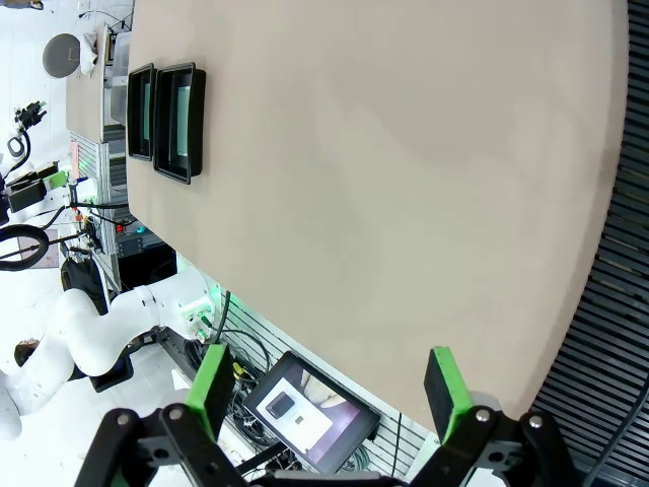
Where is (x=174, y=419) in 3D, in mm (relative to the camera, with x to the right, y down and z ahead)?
(-41, 45, 87)

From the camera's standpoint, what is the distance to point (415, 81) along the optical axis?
0.284 meters

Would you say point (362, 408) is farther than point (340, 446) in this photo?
Yes

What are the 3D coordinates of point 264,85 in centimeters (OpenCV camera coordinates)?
(-7.3, -20.7, 41.1)

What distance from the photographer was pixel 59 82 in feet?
7.254

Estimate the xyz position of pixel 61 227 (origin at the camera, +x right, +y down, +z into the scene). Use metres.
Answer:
(-1.929, -0.194, 2.178)

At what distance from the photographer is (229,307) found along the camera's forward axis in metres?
0.872

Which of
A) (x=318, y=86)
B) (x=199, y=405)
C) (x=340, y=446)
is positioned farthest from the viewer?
(x=340, y=446)

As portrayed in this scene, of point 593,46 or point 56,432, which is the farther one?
point 56,432

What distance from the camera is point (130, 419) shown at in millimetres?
86

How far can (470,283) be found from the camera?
11.72 inches

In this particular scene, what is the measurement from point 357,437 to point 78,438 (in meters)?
2.640

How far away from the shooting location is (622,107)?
177 millimetres

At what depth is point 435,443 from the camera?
519mm

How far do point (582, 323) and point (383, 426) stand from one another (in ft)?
1.566

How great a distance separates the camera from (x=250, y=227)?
0.492 meters

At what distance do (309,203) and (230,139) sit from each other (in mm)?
170

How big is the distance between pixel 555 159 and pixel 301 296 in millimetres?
328

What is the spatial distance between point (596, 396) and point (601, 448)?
0.057 metres

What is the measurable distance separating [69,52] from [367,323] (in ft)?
6.852

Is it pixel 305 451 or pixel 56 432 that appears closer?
pixel 305 451

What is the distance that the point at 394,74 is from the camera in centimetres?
29.5

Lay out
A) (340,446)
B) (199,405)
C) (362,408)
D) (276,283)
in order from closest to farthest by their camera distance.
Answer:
1. (199,405)
2. (276,283)
3. (340,446)
4. (362,408)
